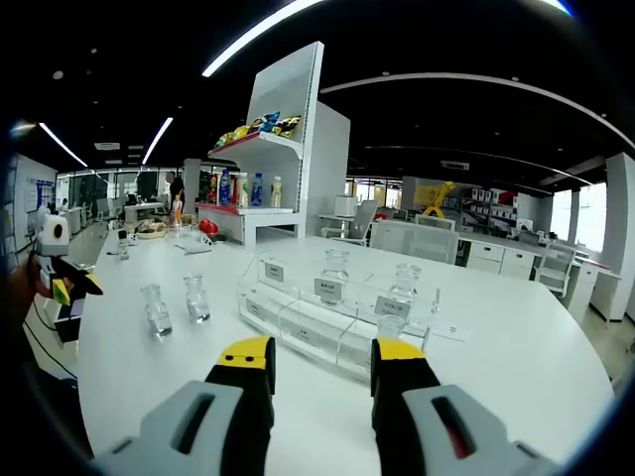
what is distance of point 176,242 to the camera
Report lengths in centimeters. 82.5 centimeters from the camera.
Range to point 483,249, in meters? Around 1.718 meters.
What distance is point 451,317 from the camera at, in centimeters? Estimated at 40.0 centimeters.
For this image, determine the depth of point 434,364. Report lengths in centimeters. 26.2 centimeters, roughly.
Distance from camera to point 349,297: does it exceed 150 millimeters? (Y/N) Y
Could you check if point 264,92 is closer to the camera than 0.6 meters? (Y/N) N
